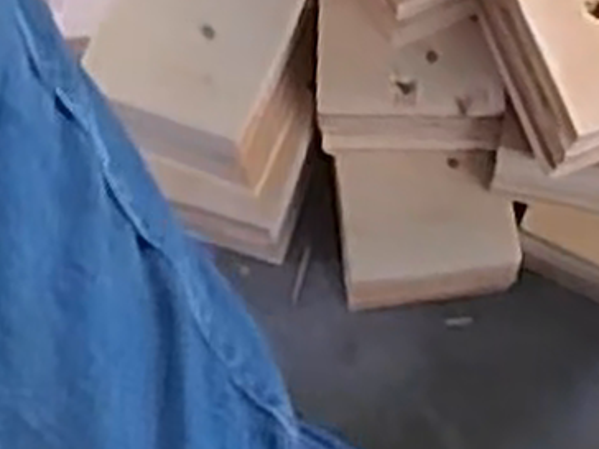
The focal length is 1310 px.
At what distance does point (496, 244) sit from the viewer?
2.228 ft

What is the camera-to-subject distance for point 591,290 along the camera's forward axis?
736mm

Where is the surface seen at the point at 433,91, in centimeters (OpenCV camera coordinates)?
(6.5, -6.4, 62.5)

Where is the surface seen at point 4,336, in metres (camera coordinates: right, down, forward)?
(-0.058, 0.022, 0.267)

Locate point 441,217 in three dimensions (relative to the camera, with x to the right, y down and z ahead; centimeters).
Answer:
(7.5, -0.4, 68.5)

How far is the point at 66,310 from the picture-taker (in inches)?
10.74

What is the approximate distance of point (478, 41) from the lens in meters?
0.620

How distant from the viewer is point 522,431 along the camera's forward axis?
0.739 m

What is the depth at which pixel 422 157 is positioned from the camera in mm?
689

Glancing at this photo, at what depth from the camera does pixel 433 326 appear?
29.46 inches

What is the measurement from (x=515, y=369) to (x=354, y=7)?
0.238m

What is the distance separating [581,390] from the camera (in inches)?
28.96

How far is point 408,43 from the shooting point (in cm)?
62.8
